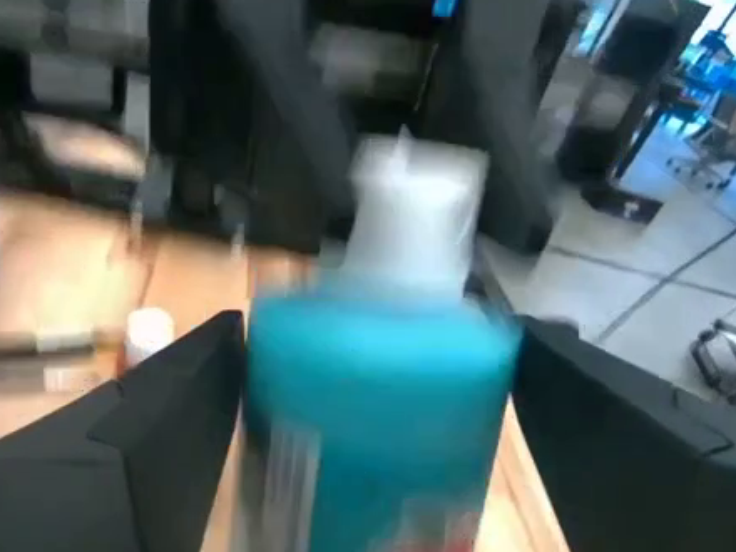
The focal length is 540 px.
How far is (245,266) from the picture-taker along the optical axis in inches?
22.55

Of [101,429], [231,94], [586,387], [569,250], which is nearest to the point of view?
[101,429]

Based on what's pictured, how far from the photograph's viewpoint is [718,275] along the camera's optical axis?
3.846m

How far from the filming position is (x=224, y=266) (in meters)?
0.560

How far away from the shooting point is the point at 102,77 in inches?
5.38

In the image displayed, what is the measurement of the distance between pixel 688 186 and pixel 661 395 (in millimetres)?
6259

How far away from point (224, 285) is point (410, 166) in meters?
0.471

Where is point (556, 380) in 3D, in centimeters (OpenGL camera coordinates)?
(3.0, -1.7, -8.9)

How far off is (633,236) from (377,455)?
14.134ft

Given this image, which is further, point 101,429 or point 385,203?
point 385,203

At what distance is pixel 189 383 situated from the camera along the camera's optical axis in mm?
74

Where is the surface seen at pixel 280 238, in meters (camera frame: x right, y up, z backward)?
(-0.102, 0.043, -0.617)

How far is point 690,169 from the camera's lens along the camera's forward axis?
5.108m

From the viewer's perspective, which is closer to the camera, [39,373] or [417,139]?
[417,139]

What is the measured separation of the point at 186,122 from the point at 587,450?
0.107 m

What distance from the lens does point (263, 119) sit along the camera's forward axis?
91mm

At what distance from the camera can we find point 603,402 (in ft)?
0.253

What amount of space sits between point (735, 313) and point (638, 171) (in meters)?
2.146

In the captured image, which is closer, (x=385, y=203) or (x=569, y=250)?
(x=385, y=203)

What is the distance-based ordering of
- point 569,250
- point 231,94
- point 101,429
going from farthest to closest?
point 569,250 > point 231,94 > point 101,429

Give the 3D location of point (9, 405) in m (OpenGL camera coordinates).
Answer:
(-0.242, -0.087, -0.347)

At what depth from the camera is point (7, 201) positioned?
516mm

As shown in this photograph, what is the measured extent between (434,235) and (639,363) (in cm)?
272.3
